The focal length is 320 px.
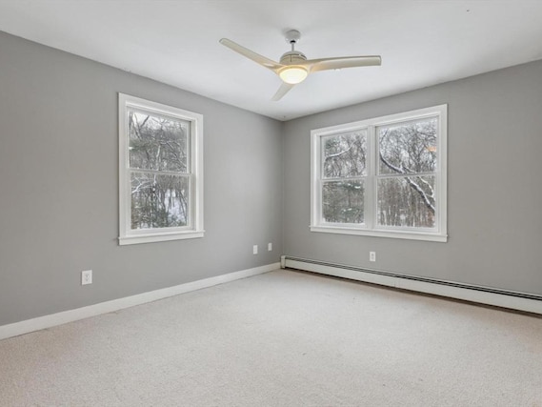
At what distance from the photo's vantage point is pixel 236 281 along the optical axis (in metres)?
4.45

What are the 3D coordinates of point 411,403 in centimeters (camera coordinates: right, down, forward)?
(76, 109, 171)

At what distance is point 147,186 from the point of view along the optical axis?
372cm

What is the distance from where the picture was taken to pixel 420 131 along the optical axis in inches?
154

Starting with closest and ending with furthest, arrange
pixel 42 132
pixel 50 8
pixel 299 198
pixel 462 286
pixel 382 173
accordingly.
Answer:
pixel 50 8, pixel 42 132, pixel 462 286, pixel 382 173, pixel 299 198

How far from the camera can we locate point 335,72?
3355 mm

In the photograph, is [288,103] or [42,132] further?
[288,103]

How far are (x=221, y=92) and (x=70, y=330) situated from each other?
2.97 metres

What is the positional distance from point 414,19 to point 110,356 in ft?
11.0

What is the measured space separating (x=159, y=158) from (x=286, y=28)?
2.12 metres

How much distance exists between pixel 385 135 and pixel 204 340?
3.31m

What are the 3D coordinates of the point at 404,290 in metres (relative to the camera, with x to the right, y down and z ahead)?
(1.66, 1.07, 3.91)

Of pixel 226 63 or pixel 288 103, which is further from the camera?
pixel 288 103

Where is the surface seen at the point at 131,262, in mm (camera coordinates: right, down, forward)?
(-1482, 630, 3492)

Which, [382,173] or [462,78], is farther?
[382,173]

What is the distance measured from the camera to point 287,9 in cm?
231

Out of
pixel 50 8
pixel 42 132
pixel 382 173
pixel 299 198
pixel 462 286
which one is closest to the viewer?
pixel 50 8

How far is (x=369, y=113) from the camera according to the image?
169 inches

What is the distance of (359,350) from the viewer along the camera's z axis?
2342mm

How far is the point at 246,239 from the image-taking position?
4757mm

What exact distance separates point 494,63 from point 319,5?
2.04 meters

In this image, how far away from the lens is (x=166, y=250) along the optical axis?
380 cm

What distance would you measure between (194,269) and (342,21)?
10.3 ft
